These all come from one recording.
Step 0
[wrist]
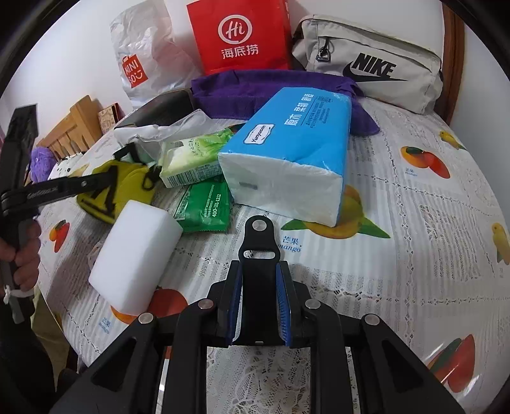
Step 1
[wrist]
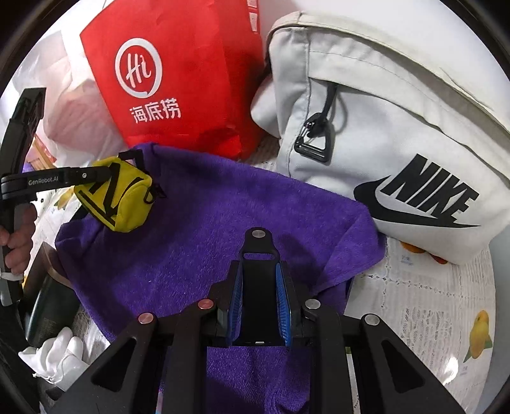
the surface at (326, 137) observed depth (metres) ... 0.137
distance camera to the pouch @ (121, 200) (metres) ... 0.160
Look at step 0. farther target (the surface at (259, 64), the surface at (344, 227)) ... surface at (259, 64)
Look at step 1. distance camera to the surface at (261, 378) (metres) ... 0.111
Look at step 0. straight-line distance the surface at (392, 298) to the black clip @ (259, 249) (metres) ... 0.104
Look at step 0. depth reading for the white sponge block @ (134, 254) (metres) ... 0.113
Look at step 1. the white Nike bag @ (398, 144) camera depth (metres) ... 0.105
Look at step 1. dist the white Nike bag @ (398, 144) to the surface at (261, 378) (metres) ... 0.197
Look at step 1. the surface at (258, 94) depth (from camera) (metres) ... 0.184
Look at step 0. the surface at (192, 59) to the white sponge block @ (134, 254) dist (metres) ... 0.550
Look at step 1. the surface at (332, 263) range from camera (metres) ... 0.139
